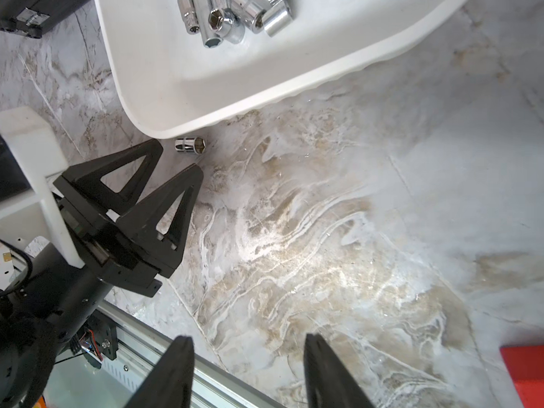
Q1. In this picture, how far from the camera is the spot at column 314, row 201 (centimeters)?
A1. 21.8 cm

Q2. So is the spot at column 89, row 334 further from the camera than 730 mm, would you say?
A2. nope

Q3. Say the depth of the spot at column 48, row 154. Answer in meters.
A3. 0.124 m

